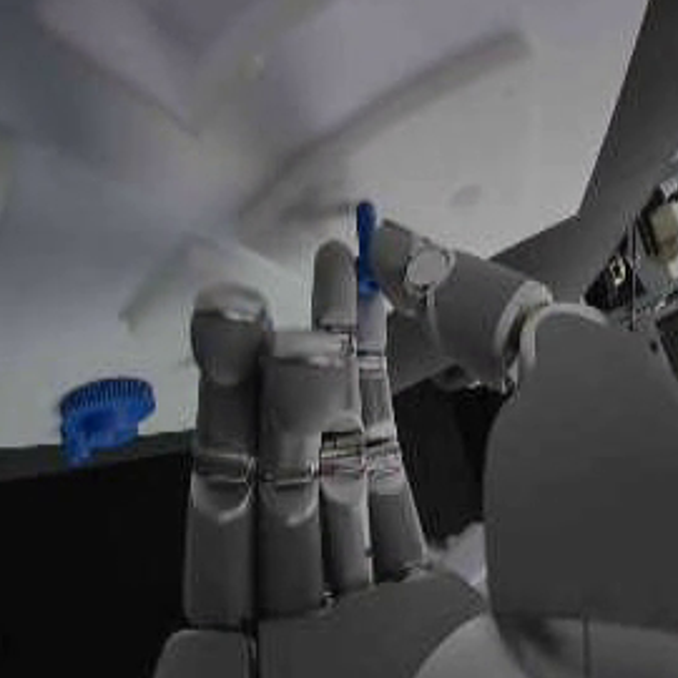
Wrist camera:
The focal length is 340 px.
Estimate the distance from the camera to point 136,523. (in cm) -> Around 64.4 centimeters
Work out how far point 440,131 is from the camera's viewpoint. (in cm) -> Around 10.8 centimeters
Point 169,508 from point 440,131, distance in cm? -> Around 85.0 centimeters
Could you estimate how far point 616,53 is from the camera in cm? -> Around 8.3 centimeters
